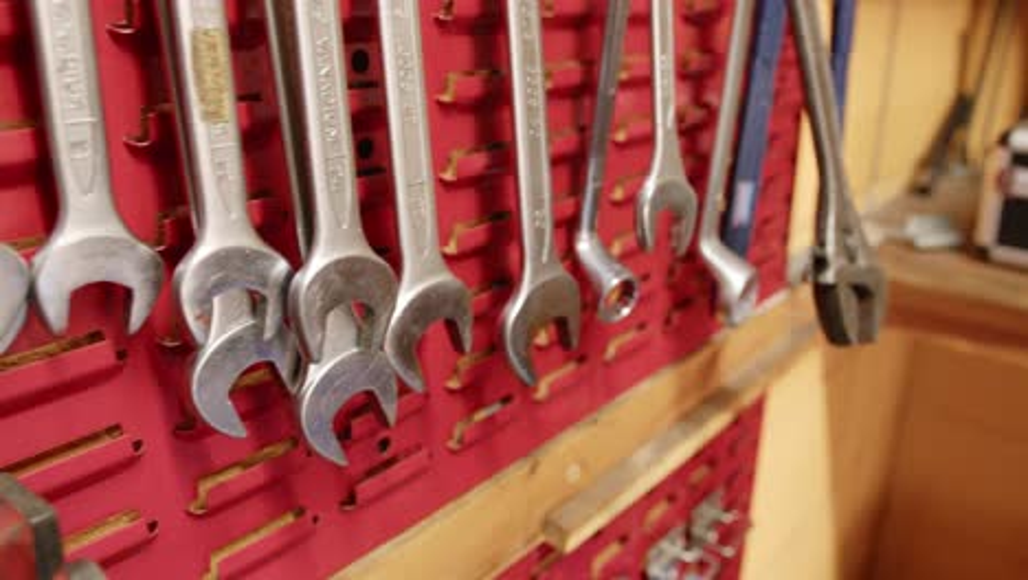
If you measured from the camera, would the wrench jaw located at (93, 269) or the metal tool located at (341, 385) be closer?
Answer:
The wrench jaw.
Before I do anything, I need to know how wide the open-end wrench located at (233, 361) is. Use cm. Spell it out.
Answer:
Five centimetres.
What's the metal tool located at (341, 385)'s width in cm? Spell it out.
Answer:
Five centimetres.
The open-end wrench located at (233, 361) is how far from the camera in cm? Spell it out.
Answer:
Forty-seven centimetres.
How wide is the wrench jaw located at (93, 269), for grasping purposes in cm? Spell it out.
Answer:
Four centimetres.
